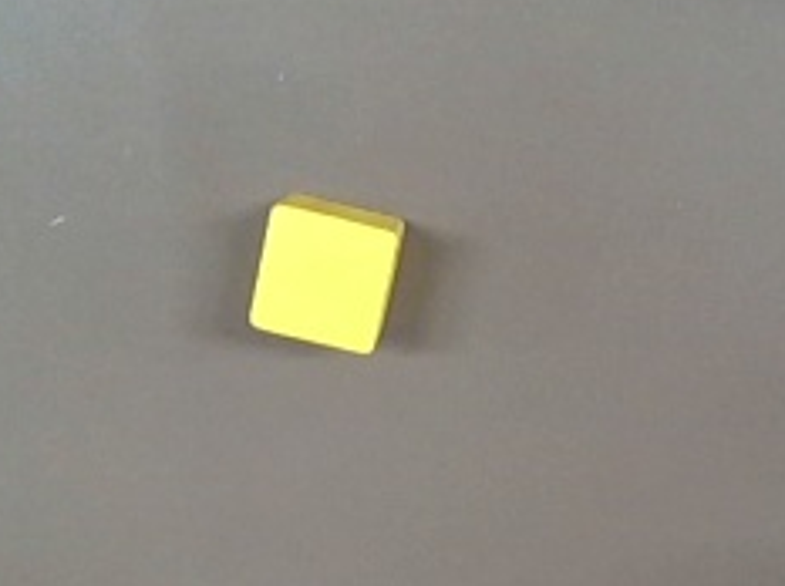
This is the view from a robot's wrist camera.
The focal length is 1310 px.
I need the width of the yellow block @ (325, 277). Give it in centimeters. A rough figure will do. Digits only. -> 5
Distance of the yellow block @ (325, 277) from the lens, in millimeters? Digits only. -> 508
